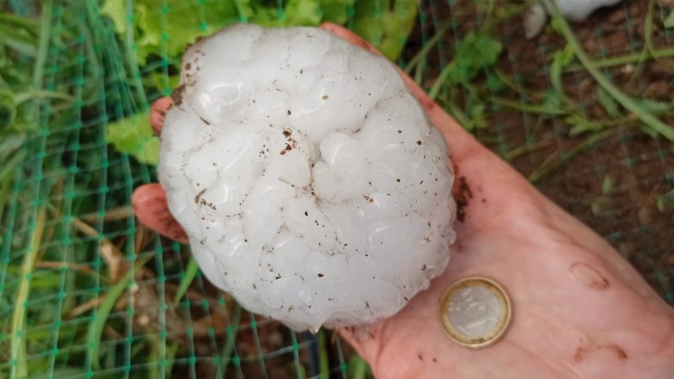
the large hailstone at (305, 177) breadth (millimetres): 100
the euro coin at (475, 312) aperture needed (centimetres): 2.3
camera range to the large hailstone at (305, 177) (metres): 0.296
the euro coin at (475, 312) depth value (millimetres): 325
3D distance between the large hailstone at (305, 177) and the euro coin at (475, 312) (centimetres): 7.5
